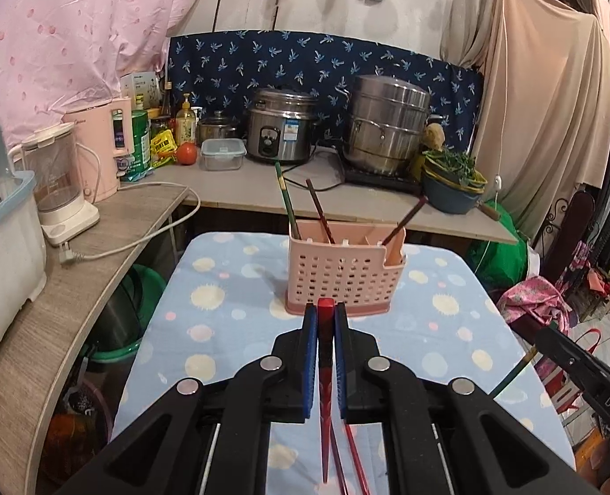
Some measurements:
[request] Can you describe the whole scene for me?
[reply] A table with a spotted cloth stands in a home kitchen, and a plastic basket with a few sticks in it sits on top. Behind and to the left, counters hold a rice cooker, a stacked metal steamer, a blender and various containers. Fabric hangs along the walls, and bags and other items are piled up on the right.
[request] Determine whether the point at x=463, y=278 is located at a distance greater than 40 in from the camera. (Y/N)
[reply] N
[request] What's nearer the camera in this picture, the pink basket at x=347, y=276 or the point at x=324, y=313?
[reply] Pretty sure it's the point at x=324, y=313.
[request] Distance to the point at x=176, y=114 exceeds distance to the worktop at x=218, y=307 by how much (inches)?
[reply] Around 18.5 in deeper.
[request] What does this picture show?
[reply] A black two-fingered gripper holds a red stick over a cloth-covered table, with a cluttered kitchen counter behind it.
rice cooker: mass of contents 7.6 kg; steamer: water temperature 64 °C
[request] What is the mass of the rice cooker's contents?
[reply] The rice cooker's contents have a mass of 7.6 kg.
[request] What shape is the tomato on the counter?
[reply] Round
